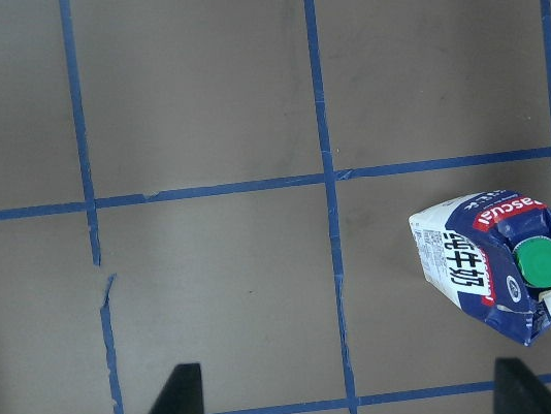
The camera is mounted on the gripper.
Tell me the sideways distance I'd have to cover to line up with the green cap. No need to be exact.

0.14 metres to the right

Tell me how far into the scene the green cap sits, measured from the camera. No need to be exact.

0.30 metres

